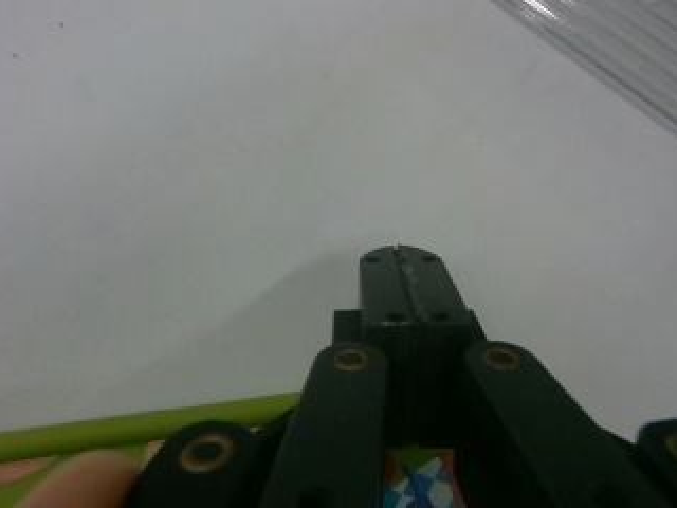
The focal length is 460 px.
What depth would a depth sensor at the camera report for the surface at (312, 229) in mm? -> 124 millimeters
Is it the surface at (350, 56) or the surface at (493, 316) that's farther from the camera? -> the surface at (350, 56)
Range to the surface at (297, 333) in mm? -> 113 millimeters
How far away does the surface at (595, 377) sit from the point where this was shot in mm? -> 114 millimeters
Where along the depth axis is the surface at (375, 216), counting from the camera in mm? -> 126 millimeters
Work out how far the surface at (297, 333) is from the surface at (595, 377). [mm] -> 77 millimeters
